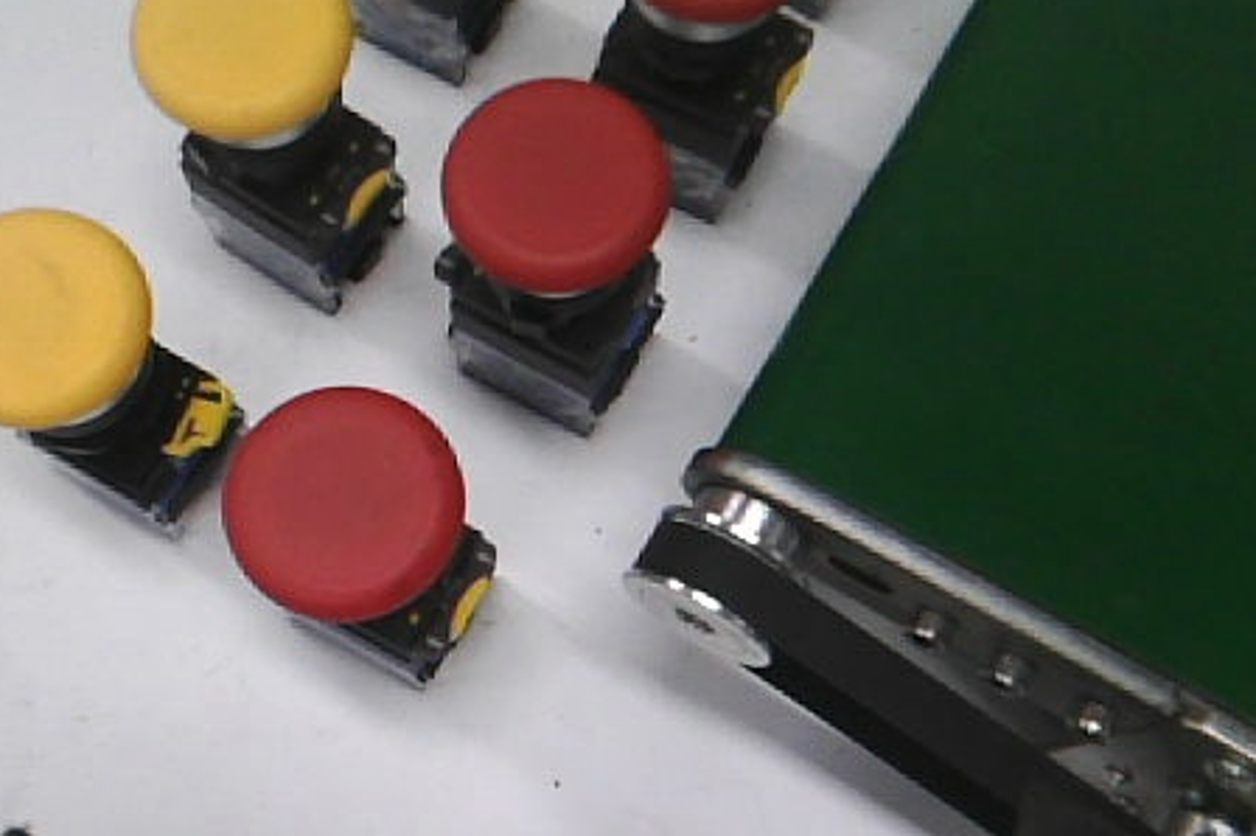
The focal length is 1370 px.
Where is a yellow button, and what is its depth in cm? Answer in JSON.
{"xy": [35, 304], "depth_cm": 22.5}
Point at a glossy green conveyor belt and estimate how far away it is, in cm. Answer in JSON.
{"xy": [1100, 340], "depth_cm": 22.4}
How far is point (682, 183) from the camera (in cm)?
29.6
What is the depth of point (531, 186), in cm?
22.9
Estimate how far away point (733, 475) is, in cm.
22.0
